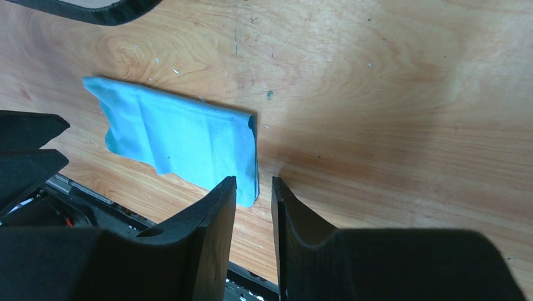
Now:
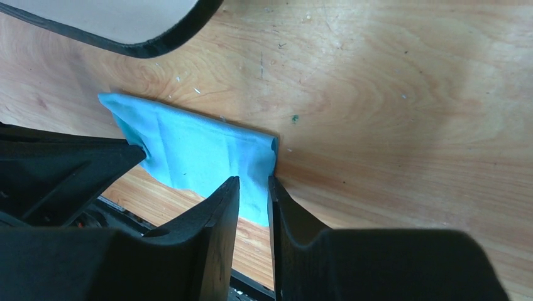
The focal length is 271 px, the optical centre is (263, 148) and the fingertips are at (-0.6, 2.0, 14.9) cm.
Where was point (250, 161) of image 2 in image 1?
[230, 140]
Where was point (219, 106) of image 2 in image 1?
[197, 86]
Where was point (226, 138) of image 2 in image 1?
[206, 118]
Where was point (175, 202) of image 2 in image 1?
[161, 189]
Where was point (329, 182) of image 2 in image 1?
[305, 158]
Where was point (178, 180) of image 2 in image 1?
[162, 164]
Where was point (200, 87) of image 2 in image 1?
[178, 67]
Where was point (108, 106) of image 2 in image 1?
[91, 91]
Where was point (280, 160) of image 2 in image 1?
[258, 138]
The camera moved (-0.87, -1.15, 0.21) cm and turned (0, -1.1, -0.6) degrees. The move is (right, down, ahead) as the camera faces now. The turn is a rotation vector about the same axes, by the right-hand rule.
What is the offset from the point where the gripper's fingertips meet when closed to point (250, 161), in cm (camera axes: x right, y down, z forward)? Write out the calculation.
Match in image 1: (230, 140)
Lens distortion: small
Without the rotation = (230, 140) rotated by (0, 1.1, 0.6) degrees = (235, 140)
Disparity in y = 140 - 161 = -21 px
Pixels from centre = 140 - 148 = -8 px
Depth = (focal length * move down - pixels from centre * move ahead) / disparity = (271 * (-1.15) - (-8) * 0.21) / (-21) = (-311.65 - (-1.68)) / (-21) = -309.97 / (-21) = 14.8 cm
Right of the camera = (x - centre x) * depth / focal length = (250 - 263) * 14.8 / 271 = -0.7 cm
Down from the camera = (y - centre y) * depth / focal length = (161 - 148) * 14.8 / 271 = 0.7 cm
Offset = (right, down, depth) - fingertips = (-0.7, 0.7, 14.8) - (-0.6, 2.0, 14.9) = (-0.1, -1.3, -0.1) cm
Between the fingers? maybe
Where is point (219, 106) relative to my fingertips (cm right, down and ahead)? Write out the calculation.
Match in image 1: (197, 86)
Lens distortion: small
Without the rotation = (197, 86) rotated by (0, 1.1, 0.6) degrees = (203, 86)
Disparity in y = 86 - 106 = -20 px
Pixels from centre = 86 - 148 = -62 px
Depth = (focal length * move down - pixels from centre * move ahead) / disparity = (271 * (-1.15) - (-62) * 0.21) / (-20) = (-311.65 - (-13.02)) / (-20) = -298.63 / (-20) = 14.9 cm
Right of the camera = (x - centre x) * depth / focal length = (219 - 263) * 14.9 / 271 = -2.4 cm
Down from the camera = (y - centre y) * depth / focal length = (106 - 148) * 14.9 / 271 = -2.3 cm
Offset = (right, down, depth) - fingertips = (-2.4, -2.3, 14.9) - (-0.6, 2.0, 14.9) = (-1.8, -4.3, 0.0) cm
Between the fingers? no
